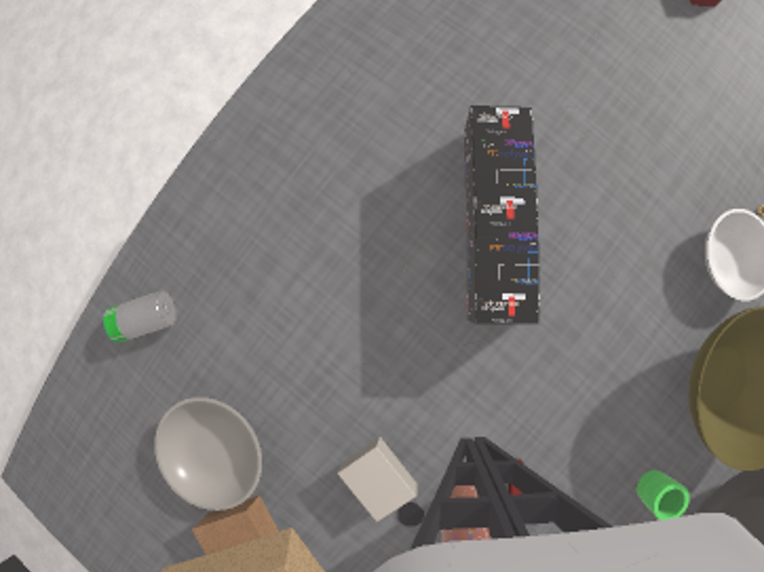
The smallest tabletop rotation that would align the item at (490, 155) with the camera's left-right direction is 90°.
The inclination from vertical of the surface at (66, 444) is 90°.
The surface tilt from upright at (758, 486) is 65°.
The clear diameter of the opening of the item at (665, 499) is 2.6 centimetres.
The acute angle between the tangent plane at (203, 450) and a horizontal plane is 1°.
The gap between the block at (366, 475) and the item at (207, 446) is 6.5 centimetres.
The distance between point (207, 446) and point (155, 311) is 13.1 centimetres.
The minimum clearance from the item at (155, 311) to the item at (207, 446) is 6.6 centimetres.
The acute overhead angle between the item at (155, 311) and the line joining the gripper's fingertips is 15°.
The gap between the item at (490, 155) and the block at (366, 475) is 12.2 centimetres.
